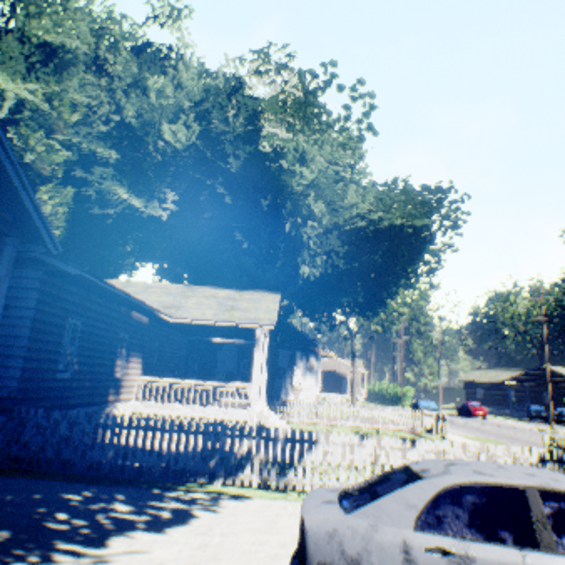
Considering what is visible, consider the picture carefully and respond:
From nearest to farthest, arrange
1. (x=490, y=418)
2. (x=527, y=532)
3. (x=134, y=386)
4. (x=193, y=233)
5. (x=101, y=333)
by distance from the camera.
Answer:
(x=527, y=532)
(x=101, y=333)
(x=134, y=386)
(x=193, y=233)
(x=490, y=418)

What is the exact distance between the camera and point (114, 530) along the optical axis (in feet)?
28.6

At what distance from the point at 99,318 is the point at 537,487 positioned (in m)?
15.1

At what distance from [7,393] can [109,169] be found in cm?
1738

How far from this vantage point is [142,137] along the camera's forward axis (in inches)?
1214

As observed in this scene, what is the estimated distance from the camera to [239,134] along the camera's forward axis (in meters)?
29.4

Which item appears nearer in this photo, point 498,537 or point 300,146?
point 498,537

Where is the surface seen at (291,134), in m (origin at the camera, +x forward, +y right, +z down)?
(29.43, 0.49, -8.57)

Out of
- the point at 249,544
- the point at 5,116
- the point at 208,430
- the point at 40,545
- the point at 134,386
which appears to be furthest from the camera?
the point at 5,116

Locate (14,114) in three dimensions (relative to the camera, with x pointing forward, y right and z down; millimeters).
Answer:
(27057, -14216, -9002)

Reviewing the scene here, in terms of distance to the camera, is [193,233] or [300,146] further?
[193,233]

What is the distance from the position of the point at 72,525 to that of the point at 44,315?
6.49m

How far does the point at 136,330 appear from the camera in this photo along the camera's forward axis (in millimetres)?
22269

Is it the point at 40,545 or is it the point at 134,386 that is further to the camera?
the point at 134,386

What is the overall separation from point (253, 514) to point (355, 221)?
900 inches

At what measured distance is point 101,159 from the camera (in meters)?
30.2

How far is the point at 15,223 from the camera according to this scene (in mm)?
9951

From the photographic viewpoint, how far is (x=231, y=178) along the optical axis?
2917cm

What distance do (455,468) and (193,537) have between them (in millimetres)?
4736

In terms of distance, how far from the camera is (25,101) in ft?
88.6

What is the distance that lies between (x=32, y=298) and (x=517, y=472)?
11.6 meters

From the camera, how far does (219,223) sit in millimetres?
30886

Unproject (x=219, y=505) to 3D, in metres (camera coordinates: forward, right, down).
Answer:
(10.89, -1.20, 4.05)
